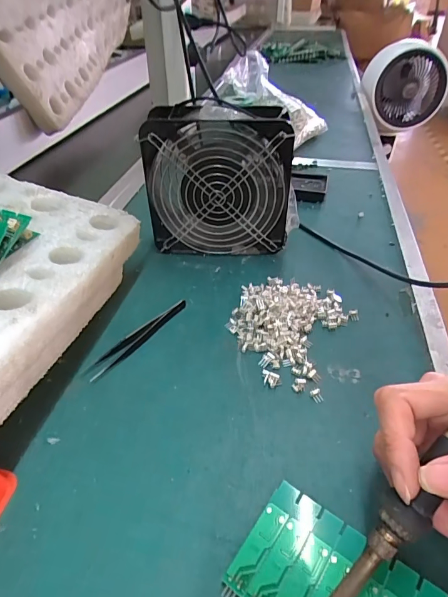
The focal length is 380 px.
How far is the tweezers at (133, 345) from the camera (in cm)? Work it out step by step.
Edges: (90, 379), (186, 302)
Physical size across the line of sight ≈ 11.1 cm
Apparent size = √((186 − 90)² + (379 − 302)²) = 123 px
Depth = focal length × physical size / apparent size = 380 × 11.1 / 123 = 34.3 cm
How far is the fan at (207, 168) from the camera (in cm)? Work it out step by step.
Edges: (144, 175), (291, 175)
Physical size across the line of sight ≈ 16.3 cm
Apparent size = 291 − 144 = 147 px
Depth = focal length × physical size / apparent size = 380 × 16.3 / 147 = 42.1 cm
